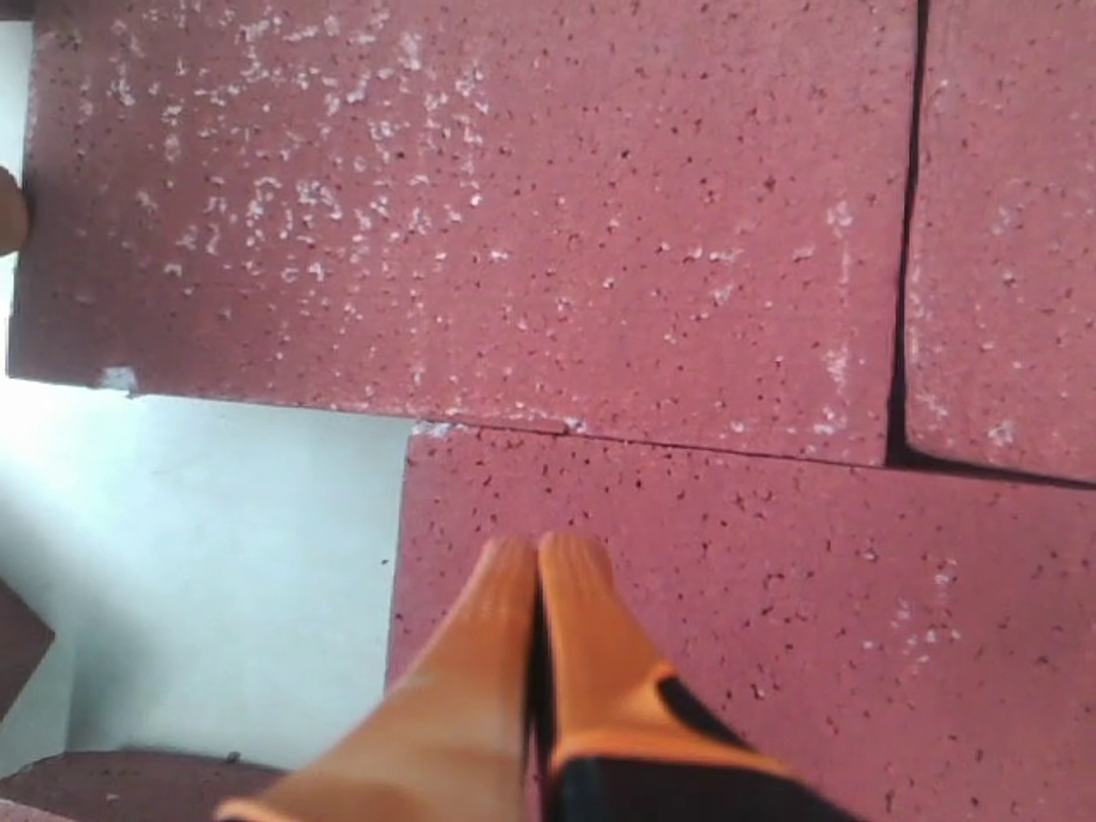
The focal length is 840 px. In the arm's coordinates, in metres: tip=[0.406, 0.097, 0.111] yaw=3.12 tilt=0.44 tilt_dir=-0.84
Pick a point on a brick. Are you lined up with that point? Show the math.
Brick: pixel (1002, 252)
Spot straight below the gripper: (641, 502)
Offset right in the image ≈ 0.073 m
Offset up in the image ≈ 0.058 m
Image right, in the arm's axes = (cos(yaw), sin(yaw)) = (cos(3.12), sin(3.12)) = (-1.000, 0.022)
Image up, in the arm's axes = (-sin(yaw), cos(yaw)) = (-0.022, -1.000)
Move = offset right × image right + offset up × image up = 0.073 × (-1.000, 0.022) + 0.058 × (-0.022, -1.000) = (-0.074, -0.056) m
New position = tip + move = (0.406, 0.097) + (-0.074, -0.056) = (0.332, 0.041) m
Distance to move = √((-0.074)² + (-0.056)²) = 0.093 m
Lined up (within 0.02 m)? 0.093 ≥ 0.02, so no
